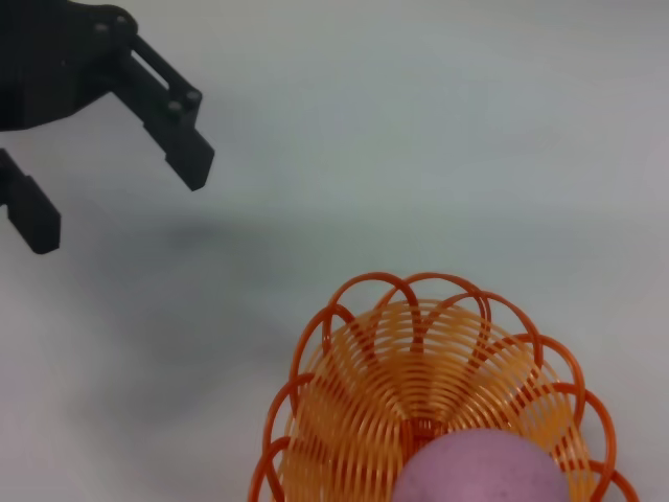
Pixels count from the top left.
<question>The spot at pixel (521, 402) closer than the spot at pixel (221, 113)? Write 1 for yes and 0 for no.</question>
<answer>1</answer>
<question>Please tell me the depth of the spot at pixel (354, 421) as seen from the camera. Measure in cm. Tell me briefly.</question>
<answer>Close to 25.4 cm.</answer>
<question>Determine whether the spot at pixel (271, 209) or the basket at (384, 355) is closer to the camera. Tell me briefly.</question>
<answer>The basket at (384, 355), it seems.</answer>
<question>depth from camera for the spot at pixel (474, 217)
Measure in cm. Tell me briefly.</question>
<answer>I'd estimate 36.0 cm.</answer>
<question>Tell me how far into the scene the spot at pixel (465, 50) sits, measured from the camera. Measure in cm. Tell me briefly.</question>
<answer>Approximately 48.0 cm.</answer>
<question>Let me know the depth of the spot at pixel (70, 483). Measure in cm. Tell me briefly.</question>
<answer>24.6 cm.</answer>
